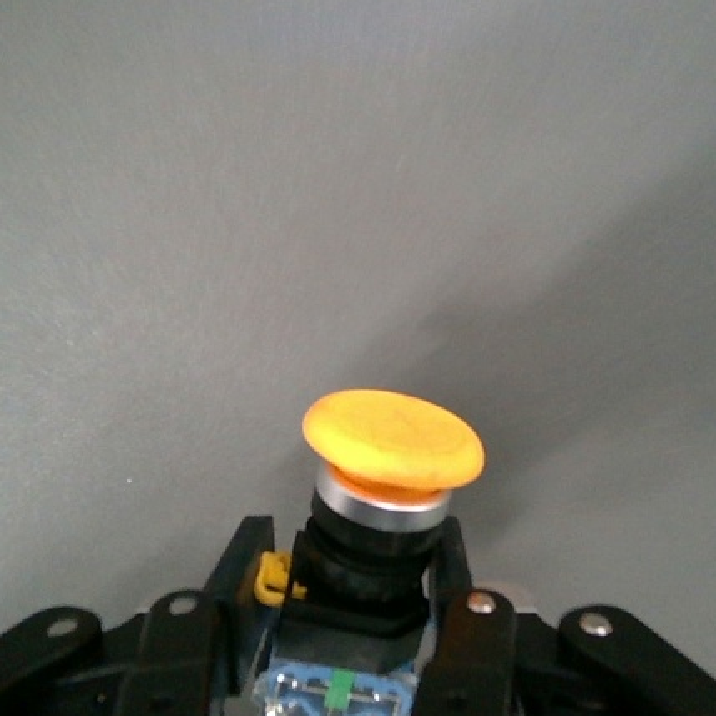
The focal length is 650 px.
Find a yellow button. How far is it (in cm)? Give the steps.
Location: (391, 439)
Edge pixels: (304, 429), (483, 451)
Apparent size = √((483 − 304)² + (451 − 429)²) = 180 px
Physical size ≈ 3.8 cm
Depth = focal length × physical size / apparent size = 650 × 3.8 / 180 = 13.7 cm
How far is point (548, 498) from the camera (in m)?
0.209
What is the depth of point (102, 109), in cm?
18.2
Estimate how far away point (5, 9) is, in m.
0.176
